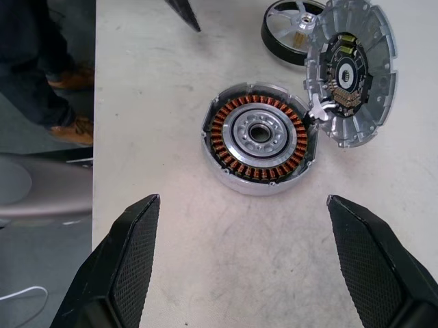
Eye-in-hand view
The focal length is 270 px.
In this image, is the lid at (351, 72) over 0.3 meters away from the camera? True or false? False.
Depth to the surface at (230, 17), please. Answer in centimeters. 31.7 centimeters from the camera.
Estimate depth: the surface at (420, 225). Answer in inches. Depth: 8.2 inches.
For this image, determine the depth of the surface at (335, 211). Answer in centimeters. Estimated at 10.2 centimeters.
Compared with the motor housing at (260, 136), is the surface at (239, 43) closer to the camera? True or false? False.
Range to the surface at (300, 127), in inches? Somewhere near 8.5 inches.
